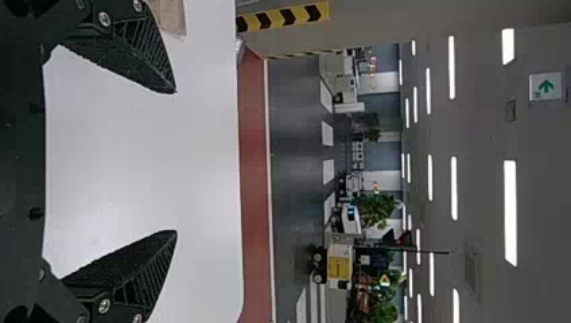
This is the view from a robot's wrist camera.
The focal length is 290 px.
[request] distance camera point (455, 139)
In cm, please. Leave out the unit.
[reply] 578
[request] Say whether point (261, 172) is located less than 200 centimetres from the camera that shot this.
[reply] no
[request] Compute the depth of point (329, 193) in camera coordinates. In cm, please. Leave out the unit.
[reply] 749
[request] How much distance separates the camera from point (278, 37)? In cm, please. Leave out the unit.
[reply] 243
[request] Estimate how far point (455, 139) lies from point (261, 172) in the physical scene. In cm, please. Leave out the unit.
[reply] 445
